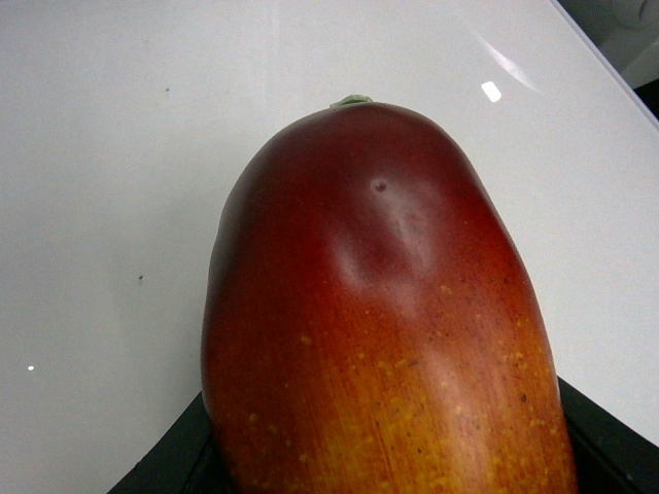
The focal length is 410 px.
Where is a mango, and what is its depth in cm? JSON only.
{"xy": [381, 329], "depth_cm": 6.1}
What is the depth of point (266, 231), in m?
0.068
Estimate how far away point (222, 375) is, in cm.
6.5
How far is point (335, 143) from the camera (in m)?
0.072
